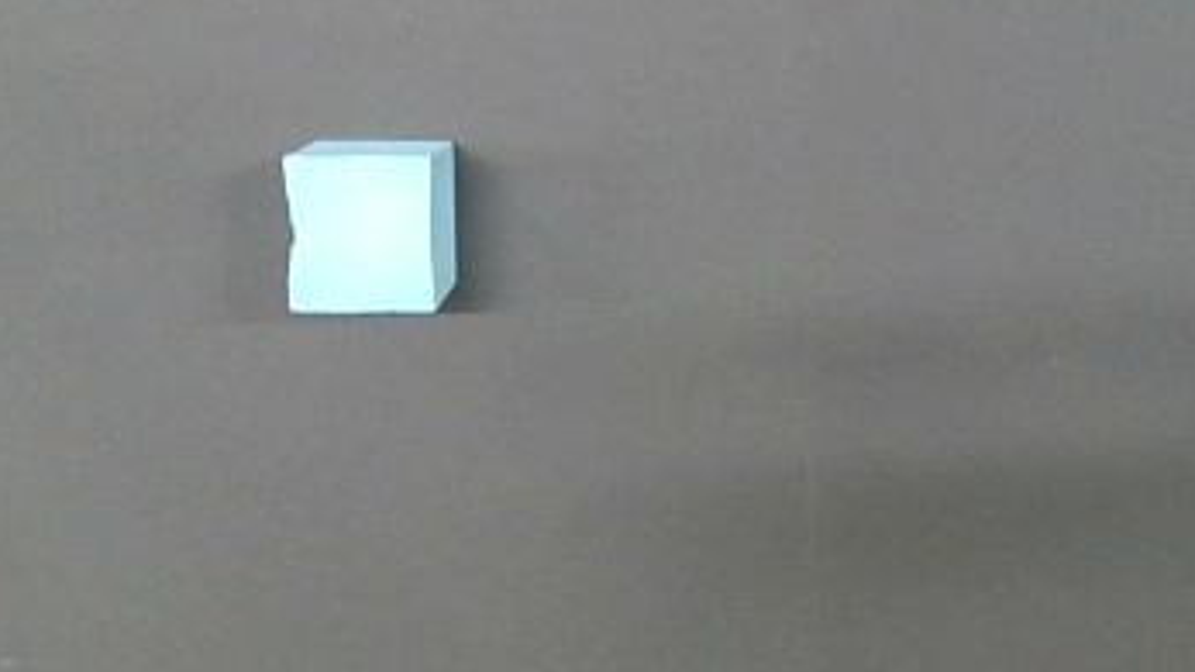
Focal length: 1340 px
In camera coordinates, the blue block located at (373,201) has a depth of 53.1 centimetres.
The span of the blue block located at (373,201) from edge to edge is 6.3 centimetres.
